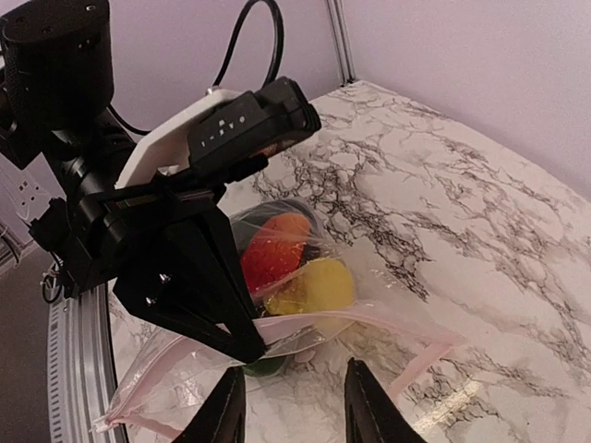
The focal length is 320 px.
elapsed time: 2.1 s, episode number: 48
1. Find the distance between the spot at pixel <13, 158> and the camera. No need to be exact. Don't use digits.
sixteen centimetres
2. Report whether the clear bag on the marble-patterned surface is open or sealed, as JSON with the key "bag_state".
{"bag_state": "open"}
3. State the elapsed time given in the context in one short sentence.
The elapsed time is 2.1 s.
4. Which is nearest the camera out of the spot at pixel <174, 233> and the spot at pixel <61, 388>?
the spot at pixel <174, 233>
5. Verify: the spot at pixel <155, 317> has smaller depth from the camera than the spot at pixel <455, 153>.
yes
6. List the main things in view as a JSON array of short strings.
["black robot arm and gripper", "clear bag with pink trim", "red item in the bag", "yellow item in the bag", "marble-patterned surface", "black cable", "white wall"]
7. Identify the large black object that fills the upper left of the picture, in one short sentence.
It is a black robot arm with a gripper.
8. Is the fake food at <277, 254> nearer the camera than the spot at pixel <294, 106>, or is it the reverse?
the spot at pixel <294, 106>
